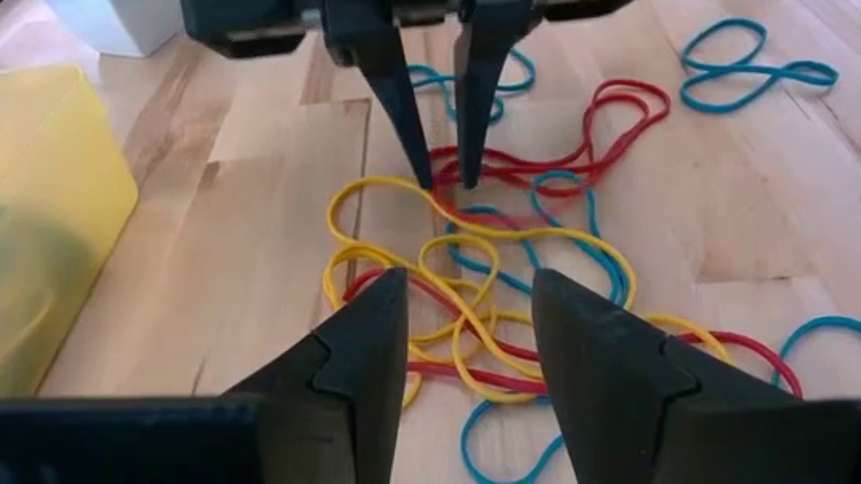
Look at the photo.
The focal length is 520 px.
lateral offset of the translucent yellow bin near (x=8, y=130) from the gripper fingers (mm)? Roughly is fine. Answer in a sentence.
The lateral offset of the translucent yellow bin from the gripper fingertips is 213 millimetres left.
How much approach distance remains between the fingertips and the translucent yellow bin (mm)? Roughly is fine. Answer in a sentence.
The approach depth from the fingertips to the translucent yellow bin is about 149 millimetres.
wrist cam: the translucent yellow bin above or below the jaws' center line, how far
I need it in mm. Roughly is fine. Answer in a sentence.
Seen from the wrist camera, the translucent yellow bin sits off the gripper axis vertically, at 2 millimetres up.
